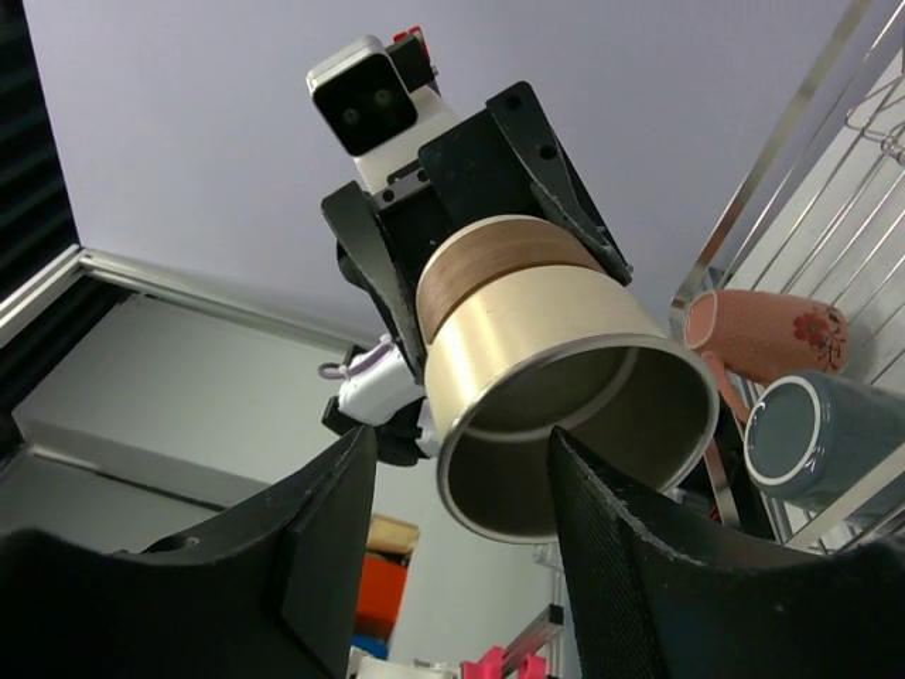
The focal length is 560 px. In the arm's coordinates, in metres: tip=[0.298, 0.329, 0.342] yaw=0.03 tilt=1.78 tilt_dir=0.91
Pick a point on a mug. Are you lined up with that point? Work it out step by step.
Mug: at (822, 430)
Where the gripper would land if lowered vertically: (458, 415)
Gap right in the picture: about 0.014 m
Gap up in the picture: about 0.155 m (as if seen from straight overhead; perspective puts the point's pixel below the landing spot)
Picture right, in the arm's axes = (cos(yaw), sin(yaw)) = (cos(0.03), sin(0.03)) = (1.000, 0.030)
Picture up, in the arm's axes = (-sin(yaw), cos(yaw)) = (-0.030, 1.000)
Move = gap right * picture right + gap up * picture up = 0.014 * (1.000, 0.030) + 0.155 * (-0.030, 1.000) = (0.009, 0.155) m
Goal = tip + move = (0.298, 0.329) + (0.009, 0.155) = (0.307, 0.484) m
Length of the move = sqrt(0.009^2 + 0.155^2) = 0.155 m
Lined up (within 0.02 m)? 0.155 >= 0.02, so no
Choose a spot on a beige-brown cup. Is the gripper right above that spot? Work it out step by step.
Beige-brown cup: at (539, 343)
Where the gripper would land if lowered vertically: (458, 415)
Gap right in the picture: about 0.027 m
Gap up in the picture: about -0.014 m (as if seen from straight overhead; perspective puts the point's pixel above the landing spot)
Picture right, in the arm's axes = (cos(yaw), sin(yaw)) = (cos(0.03), sin(0.03)) = (1.000, 0.030)
Picture up, in the arm's axes = (-sin(yaw), cos(yaw)) = (-0.030, 1.000)
Move = gap right * picture right + gap up * picture up = 0.027 * (1.000, 0.030) + (-0.014) * (-0.030, 1.000) = (0.027, -0.013) m
Goal = tip + move = (0.298, 0.329) + (0.027, -0.013) = (0.325, 0.316) m
Length of the move = sqrt(0.027^2 + (-0.013)^2) = 0.030 m
Lined up (within 0.02 m)? 0.030 >= 0.02, so no
